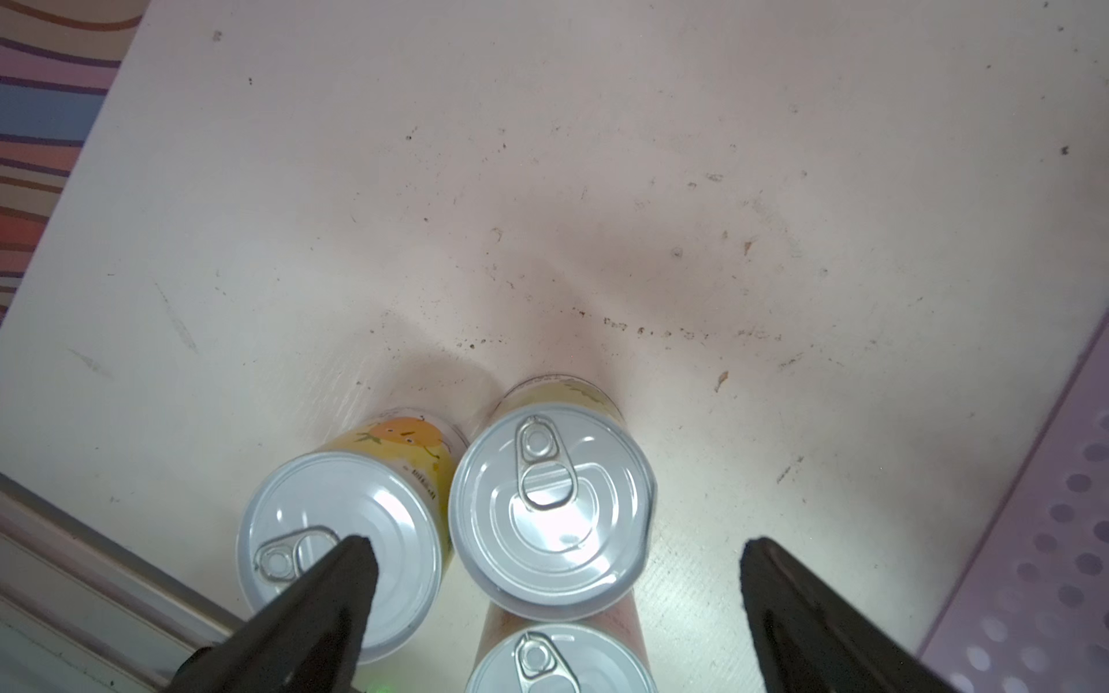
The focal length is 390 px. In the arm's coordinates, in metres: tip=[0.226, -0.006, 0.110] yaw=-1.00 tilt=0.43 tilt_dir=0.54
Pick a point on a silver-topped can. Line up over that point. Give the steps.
Silver-topped can: pixel (552, 489)
Going straight down, the gripper lands at: (554, 487)
Gap right in the image ~ -0.001 m
Gap up in the image ~ -0.001 m
Image right, in the arm's axes = (cos(yaw), sin(yaw)) = (cos(-1.00), sin(-1.00)) = (0.540, -0.841)
Image up, in the arm's axes = (-sin(yaw), cos(yaw)) = (0.841, 0.540)
Move = gap right * image right + gap up * image up = -0.001 * (0.540, -0.841) + (-0.001) * (0.841, 0.540) = (-0.001, 0.000) m
Target = tip + move = (0.226, -0.006) + (-0.001, 0.000) = (0.225, -0.006) m
Distance to move = sqrt((-0.001)**2 + 0.000**2) = 0.001 m
Lined up already (within 0.02 m)? 0.001 < 0.02, so yes
